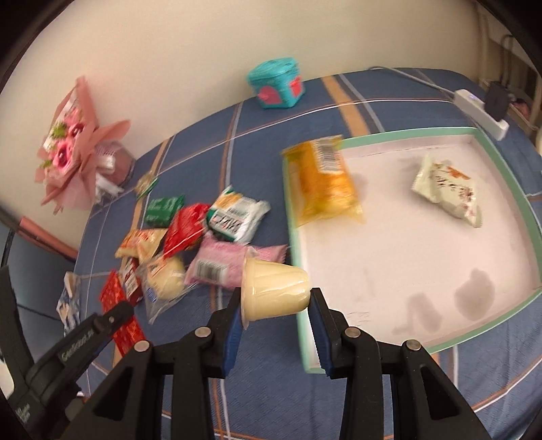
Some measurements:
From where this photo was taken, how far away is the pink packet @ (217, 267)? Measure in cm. 19.7
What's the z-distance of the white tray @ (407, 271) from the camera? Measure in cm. 16.5
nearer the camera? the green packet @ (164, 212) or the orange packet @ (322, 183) orange packet
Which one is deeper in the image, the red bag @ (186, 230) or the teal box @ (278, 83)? teal box
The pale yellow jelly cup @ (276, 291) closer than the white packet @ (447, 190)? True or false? True
